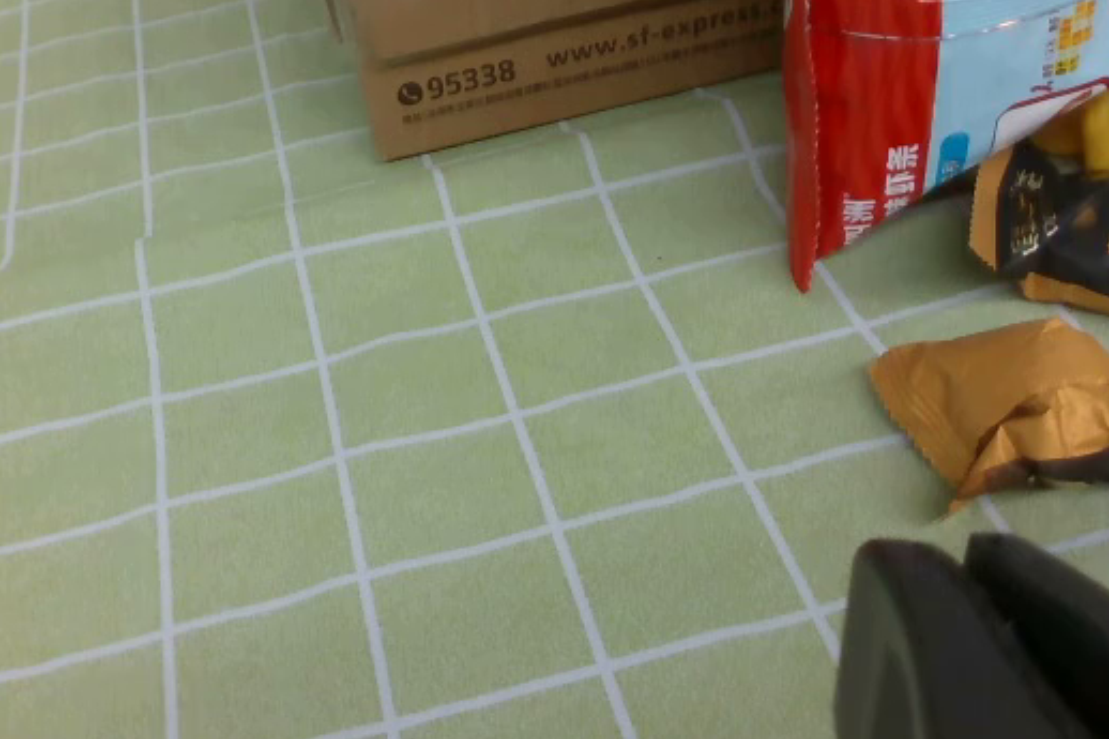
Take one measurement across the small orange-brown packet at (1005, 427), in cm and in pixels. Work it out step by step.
True size ≈ 3.7 cm
Edges: (991, 331), (1014, 485)
Size in the image = √((1014 - 991)² + (485 - 331)²) = 156 px
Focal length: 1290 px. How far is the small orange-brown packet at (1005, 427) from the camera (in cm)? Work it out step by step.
Distance from the camera = focal length · true size / size in the image = 1290 · 3.7 / 156 = 30.6 cm
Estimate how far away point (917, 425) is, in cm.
31.5
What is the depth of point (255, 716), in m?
0.288
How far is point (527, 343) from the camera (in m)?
0.369
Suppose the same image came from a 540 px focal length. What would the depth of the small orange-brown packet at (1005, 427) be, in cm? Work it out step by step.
Distance from the camera = focal length · true size / size in the image = 540 · 3.7 / 156 = 12.8 cm
